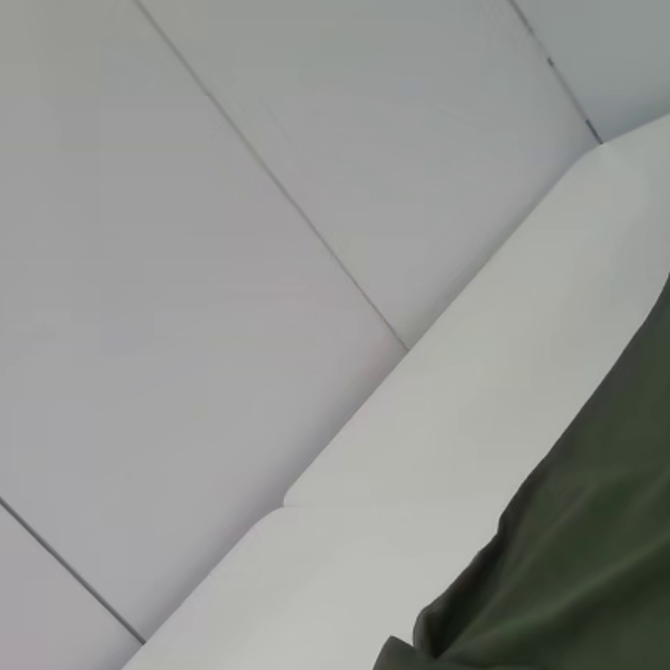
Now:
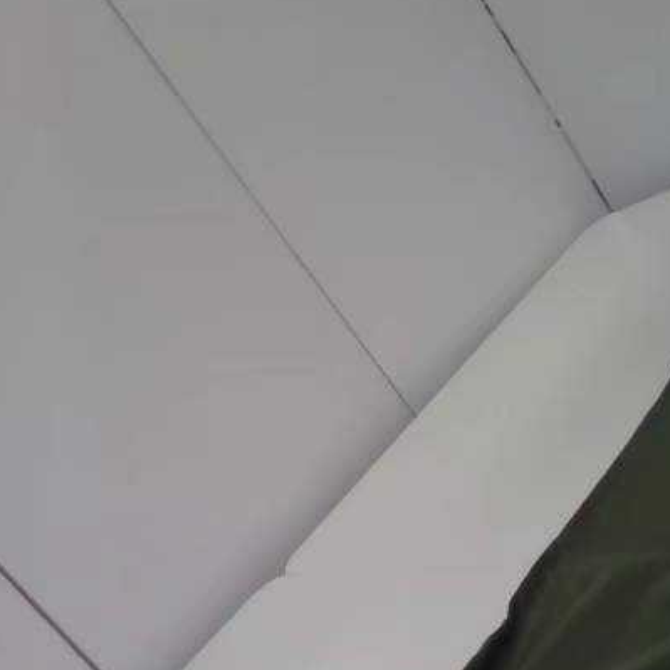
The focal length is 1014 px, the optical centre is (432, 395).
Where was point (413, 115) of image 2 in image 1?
[400, 47]
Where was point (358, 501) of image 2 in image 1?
[353, 434]
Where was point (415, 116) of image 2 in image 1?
[402, 49]
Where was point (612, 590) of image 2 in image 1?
[598, 501]
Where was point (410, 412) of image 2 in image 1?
[403, 347]
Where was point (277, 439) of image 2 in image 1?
[272, 375]
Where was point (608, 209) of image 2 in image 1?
[598, 140]
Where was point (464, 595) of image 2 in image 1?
[456, 514]
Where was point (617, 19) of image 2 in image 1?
out of view
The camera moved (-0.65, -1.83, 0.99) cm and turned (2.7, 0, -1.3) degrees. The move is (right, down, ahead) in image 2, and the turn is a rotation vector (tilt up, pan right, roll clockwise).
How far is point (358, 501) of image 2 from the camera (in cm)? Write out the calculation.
In image 1: (353, 434)
Lens distortion: small
Corrected for the turn = (353, 434) rotated by (-2.7, 0, 1.3) degrees = (351, 480)
Shift in y = 480 - 501 = -21 px
Pixels from centre = 480 - 395 = 85 px
Depth = (focal length * move down - pixels from centre * move ahead) / shift = (1014 * (-1.83) - 85 * 0.99) / (-21) = (-1855.62 - 84.15) / (-21) = -1939.77 / (-21) = 92.4 cm
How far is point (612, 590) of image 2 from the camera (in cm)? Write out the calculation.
In image 1: (598, 501)
Lens distortion: small
Corrected for the turn = (598, 501) rotated by (-2.7, 0, 1.3) degrees = (596, 553)
Shift in y = 553 - 590 = -37 px
Pixels from centre = 553 - 395 = 158 px
Depth = (focal length * move down - pixels from centre * move ahead) / shift = (1014 * (-1.83) - 158 * 0.99) / (-37) = (-1855.62 - 156.42) / (-37) = -2012.04 / (-37) = 54.4 cm
